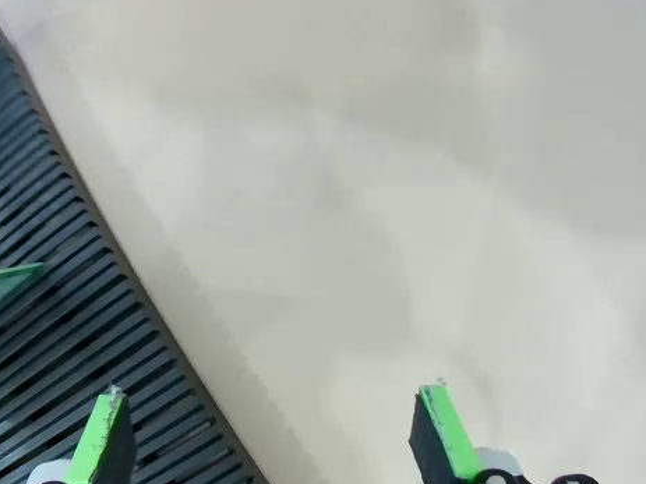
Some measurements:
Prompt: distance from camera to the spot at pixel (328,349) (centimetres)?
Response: Maybe 24.3 centimetres.

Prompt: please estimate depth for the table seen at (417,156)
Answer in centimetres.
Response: It's roughly 25.8 centimetres from the lens.

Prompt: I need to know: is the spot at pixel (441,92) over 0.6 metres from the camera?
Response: no

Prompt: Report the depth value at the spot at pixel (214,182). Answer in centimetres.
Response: About 25.6 centimetres.

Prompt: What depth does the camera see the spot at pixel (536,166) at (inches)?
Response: Close to 10.1 inches.

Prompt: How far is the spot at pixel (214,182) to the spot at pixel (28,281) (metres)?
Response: Somewhere around 0.110 metres.

